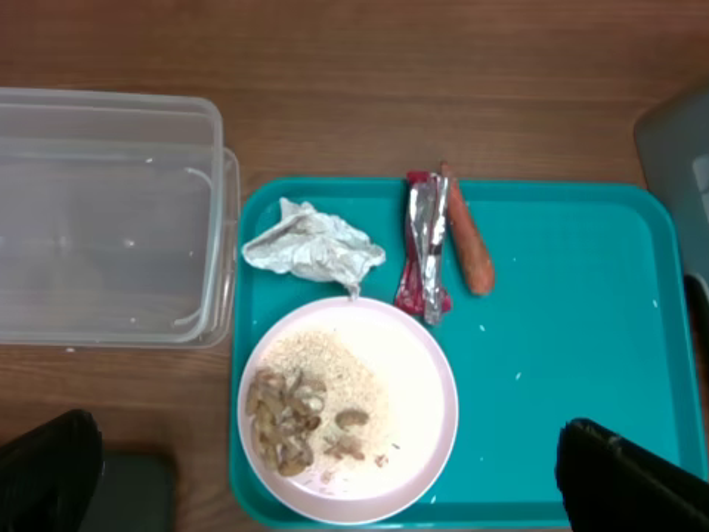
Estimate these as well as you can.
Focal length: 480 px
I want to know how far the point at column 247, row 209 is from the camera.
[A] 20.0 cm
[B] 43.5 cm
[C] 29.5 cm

B

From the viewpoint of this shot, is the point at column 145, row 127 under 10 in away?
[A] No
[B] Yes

A

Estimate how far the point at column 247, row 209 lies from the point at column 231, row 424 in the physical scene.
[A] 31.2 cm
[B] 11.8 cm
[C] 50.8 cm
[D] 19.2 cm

D

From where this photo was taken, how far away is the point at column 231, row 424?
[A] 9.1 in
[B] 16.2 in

B

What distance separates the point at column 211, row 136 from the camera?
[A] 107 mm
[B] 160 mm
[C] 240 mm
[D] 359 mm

D

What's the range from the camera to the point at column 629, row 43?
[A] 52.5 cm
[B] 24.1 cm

A

